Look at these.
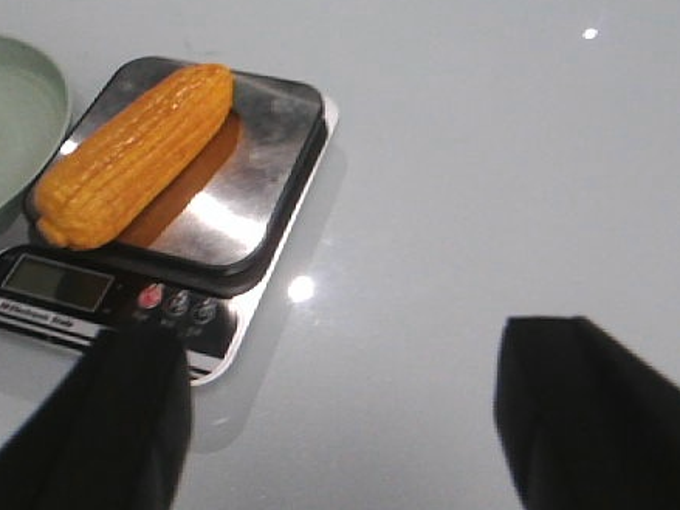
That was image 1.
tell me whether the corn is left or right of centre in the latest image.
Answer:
left
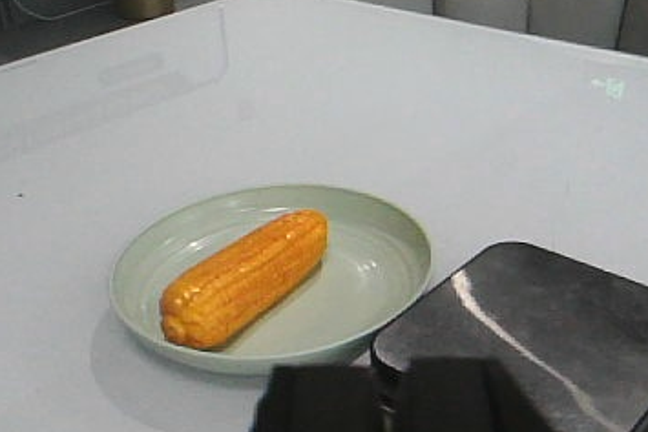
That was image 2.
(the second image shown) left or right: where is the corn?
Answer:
left
